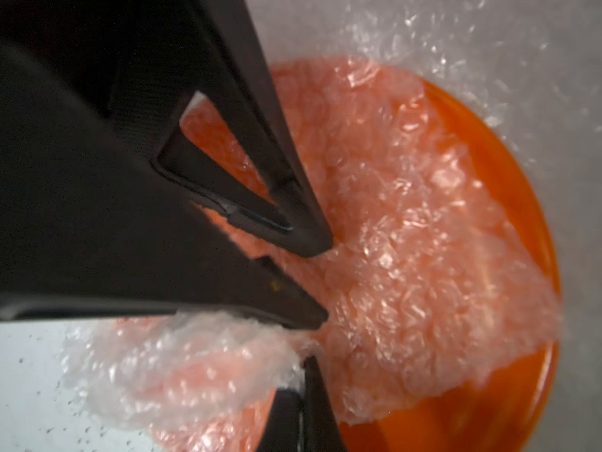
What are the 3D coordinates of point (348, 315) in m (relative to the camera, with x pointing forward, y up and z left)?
(0.100, -0.033, -0.019)

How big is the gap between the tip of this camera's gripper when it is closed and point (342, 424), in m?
0.026

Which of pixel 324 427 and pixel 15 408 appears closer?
pixel 324 427

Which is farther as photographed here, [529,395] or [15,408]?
[15,408]

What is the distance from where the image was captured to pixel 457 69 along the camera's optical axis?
9.6cm

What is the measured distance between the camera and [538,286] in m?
0.087

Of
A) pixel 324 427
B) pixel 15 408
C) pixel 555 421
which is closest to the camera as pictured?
pixel 324 427

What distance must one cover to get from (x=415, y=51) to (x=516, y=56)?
0.036 m

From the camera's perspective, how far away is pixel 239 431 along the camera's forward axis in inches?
4.03

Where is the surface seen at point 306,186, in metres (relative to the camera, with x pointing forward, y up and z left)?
(0.076, 0.011, -0.001)

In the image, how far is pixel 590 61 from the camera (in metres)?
0.089

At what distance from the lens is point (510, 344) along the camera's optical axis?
89 mm

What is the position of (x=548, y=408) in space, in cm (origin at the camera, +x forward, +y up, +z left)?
(8.6, -5.7, -8.4)

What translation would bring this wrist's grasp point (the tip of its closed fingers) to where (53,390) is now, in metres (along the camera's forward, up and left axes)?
(0.033, -0.028, 0.126)

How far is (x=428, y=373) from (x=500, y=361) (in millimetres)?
25

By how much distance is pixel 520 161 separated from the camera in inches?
3.57

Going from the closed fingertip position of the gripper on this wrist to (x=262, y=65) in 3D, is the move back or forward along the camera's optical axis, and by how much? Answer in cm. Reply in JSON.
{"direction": "back", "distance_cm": 4.1}

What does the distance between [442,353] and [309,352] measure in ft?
0.158

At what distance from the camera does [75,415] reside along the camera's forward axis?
0.410 ft

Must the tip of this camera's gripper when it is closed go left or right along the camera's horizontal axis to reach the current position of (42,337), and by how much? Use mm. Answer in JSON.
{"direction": "left", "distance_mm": 136}

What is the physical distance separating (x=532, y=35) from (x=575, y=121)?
1.32 inches

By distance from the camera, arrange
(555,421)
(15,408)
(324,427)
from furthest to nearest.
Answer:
(15,408) > (555,421) > (324,427)

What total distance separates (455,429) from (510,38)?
136 mm

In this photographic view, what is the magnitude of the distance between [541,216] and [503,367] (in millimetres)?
51

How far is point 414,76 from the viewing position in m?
0.098

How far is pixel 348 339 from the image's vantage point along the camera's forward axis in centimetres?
9.9
